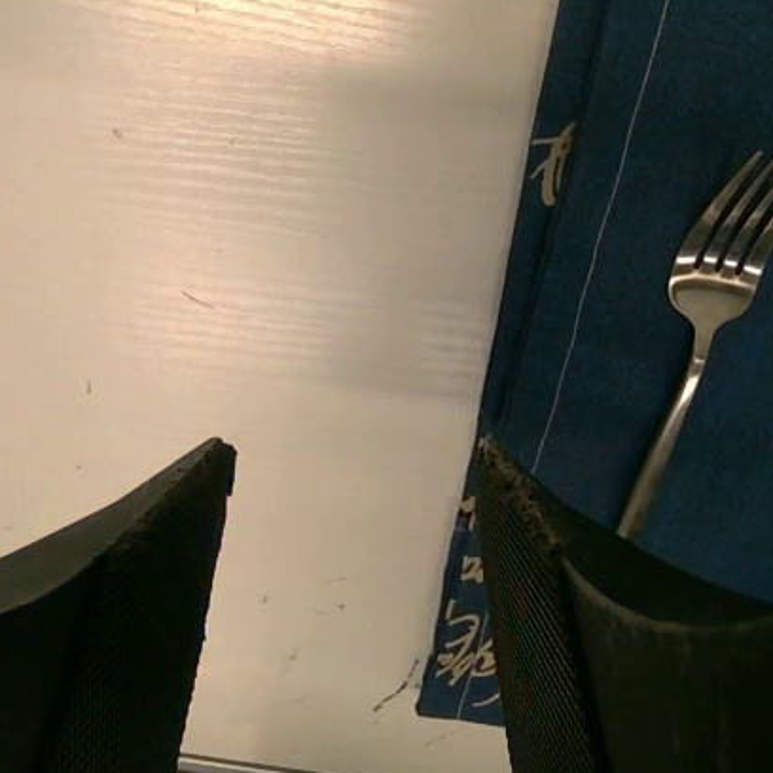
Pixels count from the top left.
The side-to-side move that centers the gripper on the fork is 11.0 cm right.
To reach the blue cloth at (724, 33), the hand has to go right.
In this image, the depth of the fork is roughly 22.3 cm.
